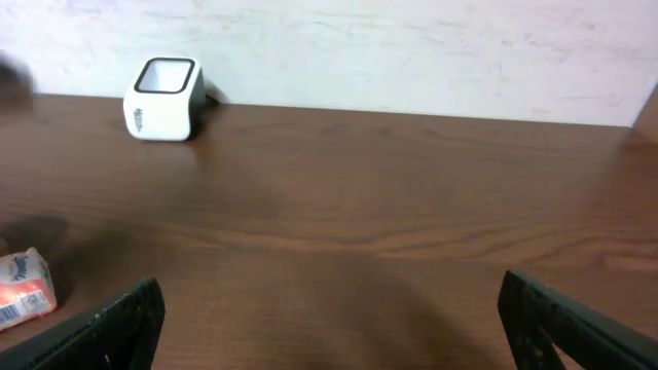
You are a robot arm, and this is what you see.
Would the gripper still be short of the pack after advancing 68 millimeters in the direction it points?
yes
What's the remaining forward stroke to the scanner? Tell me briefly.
Roughly 369 millimeters ahead of the tips.
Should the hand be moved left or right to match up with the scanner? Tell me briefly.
From what I can see, left.
